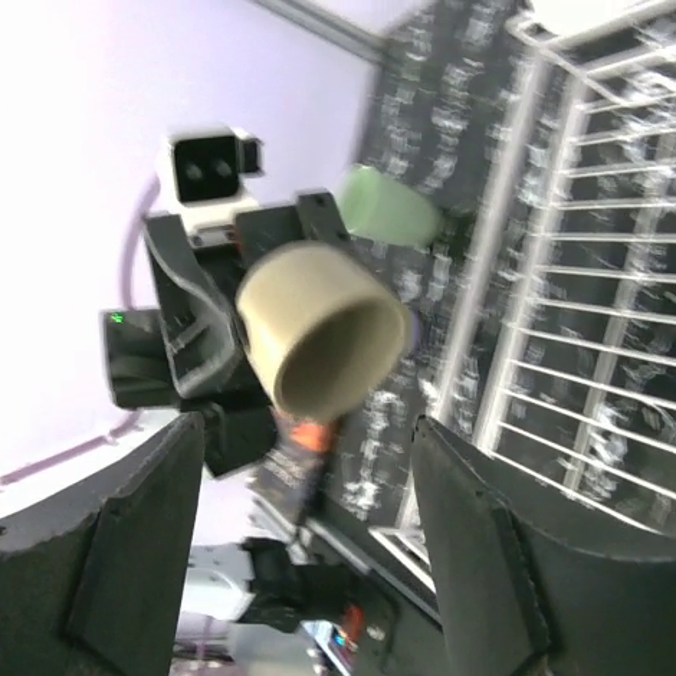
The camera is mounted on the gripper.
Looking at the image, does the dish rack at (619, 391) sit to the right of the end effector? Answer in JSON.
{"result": true}
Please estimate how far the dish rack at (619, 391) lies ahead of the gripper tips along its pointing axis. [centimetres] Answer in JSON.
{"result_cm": 16.9}
